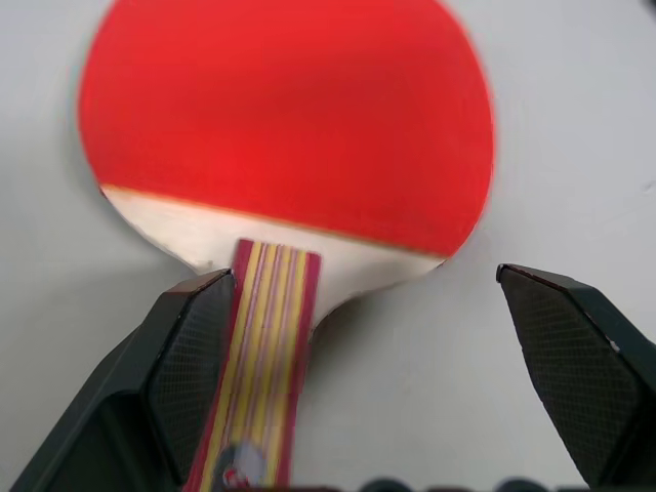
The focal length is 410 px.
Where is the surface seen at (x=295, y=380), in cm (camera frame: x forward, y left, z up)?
(10.3, 0.7, -3.4)

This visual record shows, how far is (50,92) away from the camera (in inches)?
5.03

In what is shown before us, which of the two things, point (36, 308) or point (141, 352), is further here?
point (36, 308)

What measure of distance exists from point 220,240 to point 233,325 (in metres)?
0.025

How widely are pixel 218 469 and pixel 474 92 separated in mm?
142

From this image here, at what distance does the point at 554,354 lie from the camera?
8.0 centimetres

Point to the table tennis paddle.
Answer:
[288,132]

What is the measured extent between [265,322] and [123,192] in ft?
0.184

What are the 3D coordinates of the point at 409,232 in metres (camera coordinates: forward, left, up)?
(0.127, -0.027, 0.005)

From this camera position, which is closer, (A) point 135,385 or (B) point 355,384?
(A) point 135,385

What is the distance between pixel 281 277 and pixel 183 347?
0.149 feet

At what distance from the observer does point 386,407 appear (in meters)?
0.116

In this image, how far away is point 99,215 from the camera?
122 mm

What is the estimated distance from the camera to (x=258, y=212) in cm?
12.2

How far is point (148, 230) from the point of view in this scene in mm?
114

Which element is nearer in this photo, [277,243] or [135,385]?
[135,385]

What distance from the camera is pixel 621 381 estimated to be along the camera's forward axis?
2.43 inches

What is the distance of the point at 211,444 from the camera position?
0.093 m
